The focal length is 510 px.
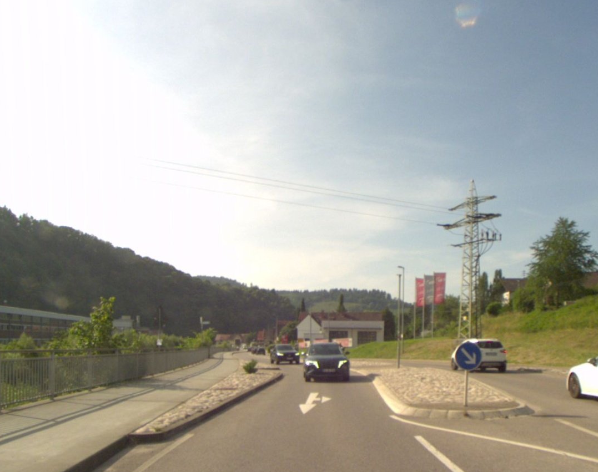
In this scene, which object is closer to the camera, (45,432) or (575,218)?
(45,432)

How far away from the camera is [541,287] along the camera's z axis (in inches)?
3012

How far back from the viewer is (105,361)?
1519cm

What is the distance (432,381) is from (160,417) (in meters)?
9.71

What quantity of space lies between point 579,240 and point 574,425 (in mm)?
76774

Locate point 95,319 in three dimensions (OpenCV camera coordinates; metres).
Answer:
(-7.07, 2.94, 17.50)

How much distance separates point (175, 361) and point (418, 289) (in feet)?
120

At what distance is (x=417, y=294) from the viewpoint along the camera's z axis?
56.0 metres

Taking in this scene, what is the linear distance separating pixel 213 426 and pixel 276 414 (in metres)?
2.22

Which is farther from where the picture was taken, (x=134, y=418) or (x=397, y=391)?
(x=397, y=391)

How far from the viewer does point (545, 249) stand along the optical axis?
7838cm

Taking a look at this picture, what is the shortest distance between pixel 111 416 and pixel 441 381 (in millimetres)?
10638

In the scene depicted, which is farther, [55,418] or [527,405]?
[527,405]

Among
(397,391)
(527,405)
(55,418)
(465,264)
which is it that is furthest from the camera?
(465,264)

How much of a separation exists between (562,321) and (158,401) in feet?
199

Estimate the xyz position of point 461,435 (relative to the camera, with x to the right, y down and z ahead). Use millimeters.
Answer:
(2788, 3367, 8084)

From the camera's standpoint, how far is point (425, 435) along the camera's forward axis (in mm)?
8208

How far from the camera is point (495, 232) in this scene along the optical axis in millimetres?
40901

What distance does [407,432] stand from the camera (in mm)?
8594

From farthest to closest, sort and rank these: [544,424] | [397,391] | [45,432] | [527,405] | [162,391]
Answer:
[162,391] > [397,391] > [527,405] > [544,424] > [45,432]

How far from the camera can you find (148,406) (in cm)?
1185

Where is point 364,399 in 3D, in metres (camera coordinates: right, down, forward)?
(1.84, 4.55, 13.51)

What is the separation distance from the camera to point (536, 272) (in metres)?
77.5
